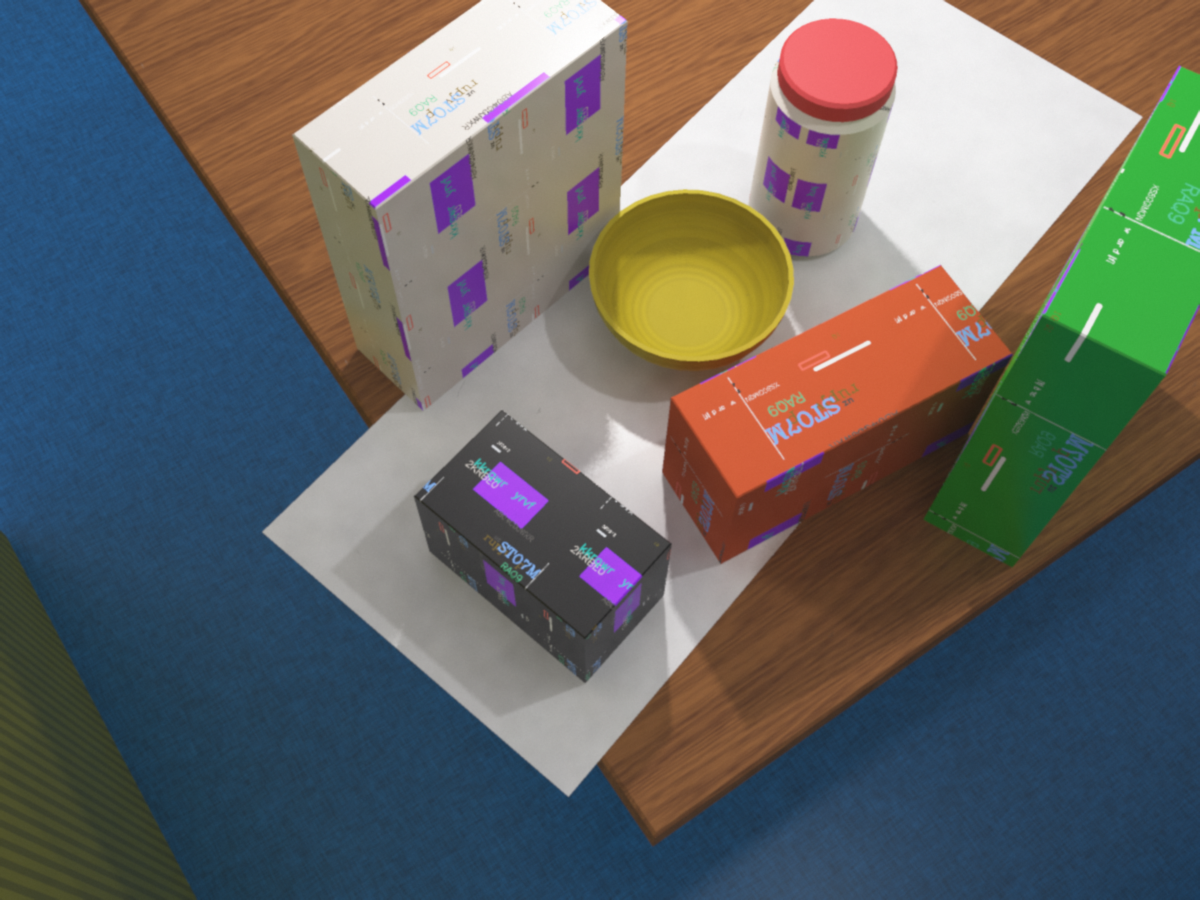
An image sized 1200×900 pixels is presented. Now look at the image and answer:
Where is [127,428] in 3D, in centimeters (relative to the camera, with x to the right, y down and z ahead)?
(-64.7, -2.9, 181.3)

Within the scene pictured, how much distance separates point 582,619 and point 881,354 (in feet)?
0.70

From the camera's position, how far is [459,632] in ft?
2.40

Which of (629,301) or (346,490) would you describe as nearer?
(346,490)

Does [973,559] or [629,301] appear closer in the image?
[973,559]

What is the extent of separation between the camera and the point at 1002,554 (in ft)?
2.45

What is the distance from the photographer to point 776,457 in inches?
26.69

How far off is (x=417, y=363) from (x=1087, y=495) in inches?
15.58

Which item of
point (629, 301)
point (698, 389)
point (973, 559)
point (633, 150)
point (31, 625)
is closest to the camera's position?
point (698, 389)

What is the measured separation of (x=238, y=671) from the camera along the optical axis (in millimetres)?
1664

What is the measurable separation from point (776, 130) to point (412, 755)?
1.08m

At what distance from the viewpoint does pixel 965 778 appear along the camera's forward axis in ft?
5.29

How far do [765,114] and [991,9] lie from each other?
276 millimetres

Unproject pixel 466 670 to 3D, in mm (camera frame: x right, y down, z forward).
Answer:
(-73, 120, 723)

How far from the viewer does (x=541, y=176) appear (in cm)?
70.7

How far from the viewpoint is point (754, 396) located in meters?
0.69

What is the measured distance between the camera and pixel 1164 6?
0.94 meters
